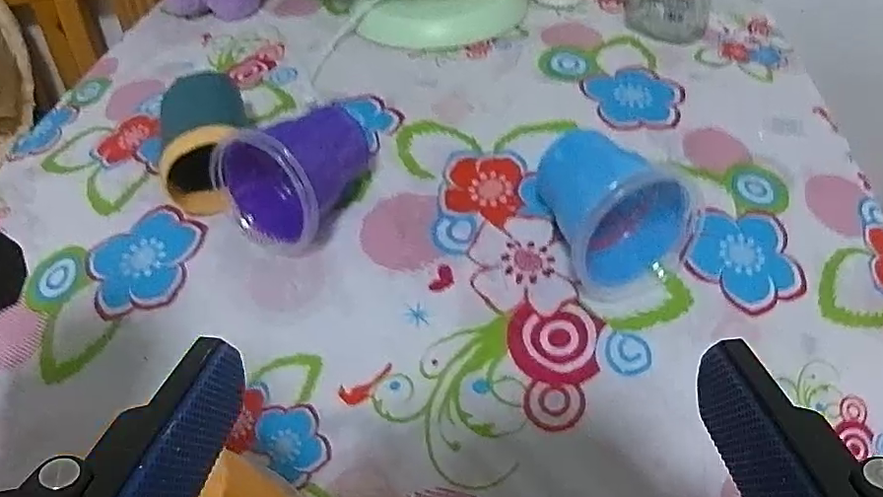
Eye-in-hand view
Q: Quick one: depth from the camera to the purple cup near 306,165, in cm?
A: 32.3
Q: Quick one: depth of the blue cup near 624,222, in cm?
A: 34.9
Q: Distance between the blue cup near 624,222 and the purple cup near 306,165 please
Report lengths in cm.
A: 18.4
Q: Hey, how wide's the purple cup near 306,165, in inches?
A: 3.6
